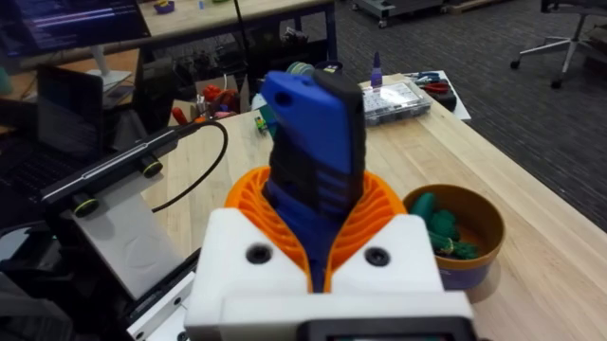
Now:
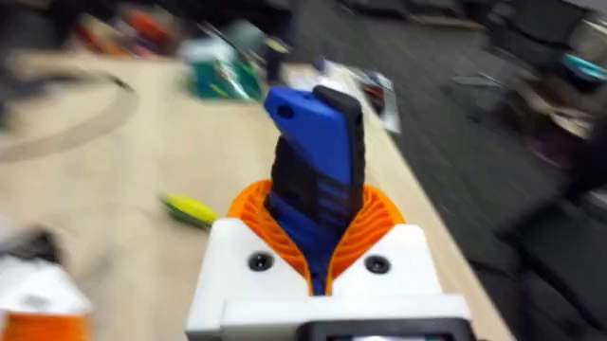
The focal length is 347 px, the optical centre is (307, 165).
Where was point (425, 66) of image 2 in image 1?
[481, 49]
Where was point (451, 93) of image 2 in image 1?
[519, 65]
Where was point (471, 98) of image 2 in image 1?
[544, 64]
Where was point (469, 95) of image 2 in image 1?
[540, 61]
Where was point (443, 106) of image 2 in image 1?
[514, 81]
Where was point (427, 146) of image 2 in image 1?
[509, 126]
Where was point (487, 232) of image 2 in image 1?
out of view
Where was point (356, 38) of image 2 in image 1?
[401, 46]
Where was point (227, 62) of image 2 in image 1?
hidden
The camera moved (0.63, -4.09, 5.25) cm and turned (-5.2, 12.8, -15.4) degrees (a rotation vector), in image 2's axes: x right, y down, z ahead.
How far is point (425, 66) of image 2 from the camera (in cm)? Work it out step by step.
Match in image 1: (481, 49)
Lens distortion: small
Without the rotation = (481, 49) rotated by (5.2, -12.8, 15.4) degrees = (423, 63)
Shift in y = 63 − 66 = -3 px, too small to triangulate
Depth ≈ 268.5 cm
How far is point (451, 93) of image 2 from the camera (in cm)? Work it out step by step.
Match in image 1: (519, 65)
Lens distortion: small
Without the rotation = (519, 65) rotated by (5.2, -12.8, 15.4) degrees = (448, 89)
Shift in y = 89 − 93 = -4 px, too small to triangulate
Depth ≈ 252.3 cm
